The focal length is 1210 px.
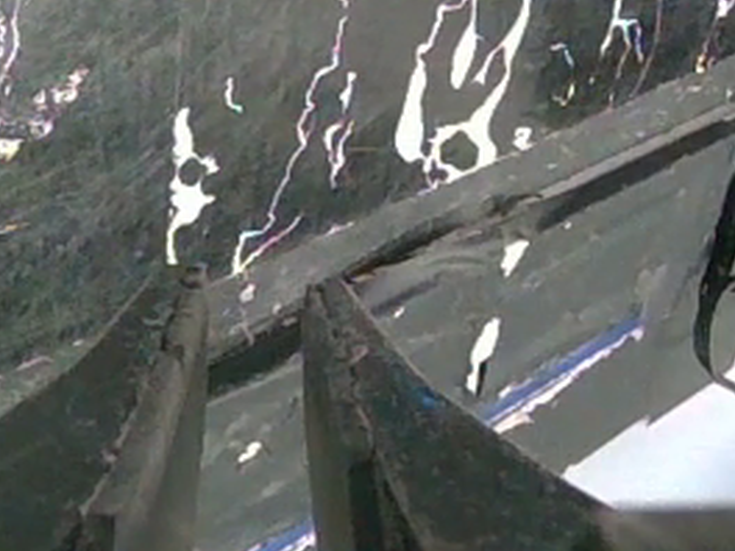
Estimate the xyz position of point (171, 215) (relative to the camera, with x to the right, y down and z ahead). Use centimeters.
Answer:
(-3.8, -1.2, 23.3)

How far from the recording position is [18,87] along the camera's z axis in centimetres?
19.1

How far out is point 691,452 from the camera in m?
0.543

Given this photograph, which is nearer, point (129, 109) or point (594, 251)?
point (129, 109)

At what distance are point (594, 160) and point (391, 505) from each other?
0.285 m

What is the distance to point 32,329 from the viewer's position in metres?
0.222

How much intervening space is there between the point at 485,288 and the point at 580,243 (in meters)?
0.044

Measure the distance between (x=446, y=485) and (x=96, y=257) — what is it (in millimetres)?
151

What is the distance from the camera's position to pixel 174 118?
0.721ft

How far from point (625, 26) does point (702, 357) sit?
0.665 feet

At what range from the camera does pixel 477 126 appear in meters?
0.296

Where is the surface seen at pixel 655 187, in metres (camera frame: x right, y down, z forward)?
(0.092, -0.029, 0.396)

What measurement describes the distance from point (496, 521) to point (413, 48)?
0.639 ft

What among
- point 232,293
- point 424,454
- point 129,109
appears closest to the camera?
point 424,454

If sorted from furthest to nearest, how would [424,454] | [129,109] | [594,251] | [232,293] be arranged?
[594,251] → [232,293] → [129,109] → [424,454]

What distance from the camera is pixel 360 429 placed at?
3.77 inches

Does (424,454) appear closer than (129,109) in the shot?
Yes

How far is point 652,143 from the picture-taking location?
37.5 centimetres

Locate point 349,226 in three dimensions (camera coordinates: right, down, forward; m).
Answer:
(-0.005, -0.012, 0.279)

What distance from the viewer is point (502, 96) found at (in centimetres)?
29.6

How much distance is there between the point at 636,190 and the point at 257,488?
158mm

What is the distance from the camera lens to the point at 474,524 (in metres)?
0.076
